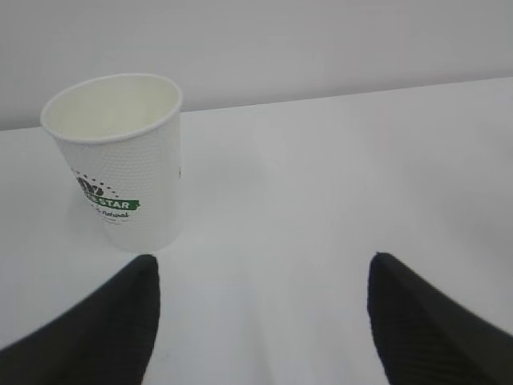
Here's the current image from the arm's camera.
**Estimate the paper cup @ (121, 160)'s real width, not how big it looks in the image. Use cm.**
7 centimetres

